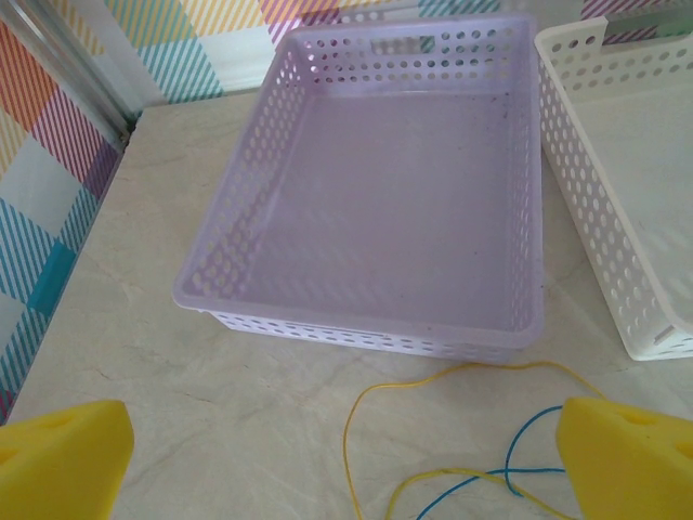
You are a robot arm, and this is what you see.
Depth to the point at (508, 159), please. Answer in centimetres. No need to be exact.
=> About 41 centimetres
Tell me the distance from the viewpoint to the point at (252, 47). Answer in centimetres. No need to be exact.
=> About 52 centimetres
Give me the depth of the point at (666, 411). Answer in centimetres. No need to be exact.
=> About 28 centimetres
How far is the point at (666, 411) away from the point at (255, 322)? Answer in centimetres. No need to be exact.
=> About 30 centimetres
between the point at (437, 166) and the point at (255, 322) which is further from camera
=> The point at (437, 166)
